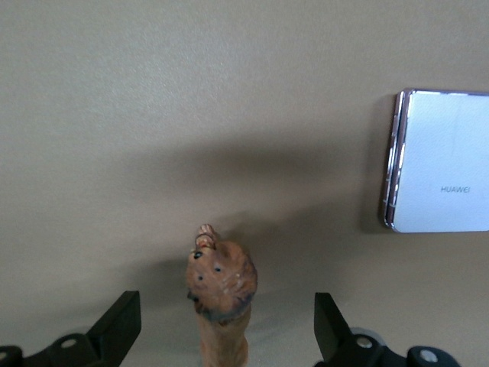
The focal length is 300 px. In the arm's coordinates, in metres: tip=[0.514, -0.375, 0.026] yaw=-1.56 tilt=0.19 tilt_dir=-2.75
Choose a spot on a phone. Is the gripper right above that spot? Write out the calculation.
Phone: at (437, 172)
Where the gripper would land: (228, 298)
Offset right in the picture ~ 0.132 m
Offset up in the picture ~ 0.062 m
Picture right, in the arm's axes = (cos(yaw), sin(yaw)) = (cos(-1.56), sin(-1.56)) = (0.011, -1.000)
Picture up, in the arm's axes = (-sin(yaw), cos(yaw)) = (1.000, 0.011)
Move = offset right * picture right + offset up * picture up = 0.132 * (0.011, -1.000) + 0.062 * (1.000, 0.011) = (0.063, -0.131) m
Target = tip + move = (0.514, -0.375) + (0.063, -0.131) = (0.577, -0.506) m
Distance to move = sqrt(0.063**2 + (-0.131)**2) = 0.145 m
Lined up (within 0.02 m)? 0.145 >= 0.02, so no
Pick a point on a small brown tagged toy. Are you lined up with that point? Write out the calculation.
Small brown tagged toy: at (221, 271)
Where the gripper would land: (228, 298)
Offset right in the picture ~ -0.002 m
Offset up in the picture ~ 0.029 m
Picture right, in the arm's axes = (cos(yaw), sin(yaw)) = (cos(-1.56), sin(-1.56)) = (0.011, -1.000)
Picture up, in the arm's axes = (-sin(yaw), cos(yaw)) = (1.000, 0.011)
Move = offset right * picture right + offset up * picture up = -0.002 * (0.011, -1.000) + 0.029 * (1.000, 0.011) = (0.029, 0.002) m
Target = tip + move = (0.514, -0.375) + (0.029, 0.002) = (0.543, -0.373) m
Distance to move = sqrt(0.029**2 + 0.002**2) = 0.029 m
Lined up (within 0.02 m)? 0.029 >= 0.02, so no
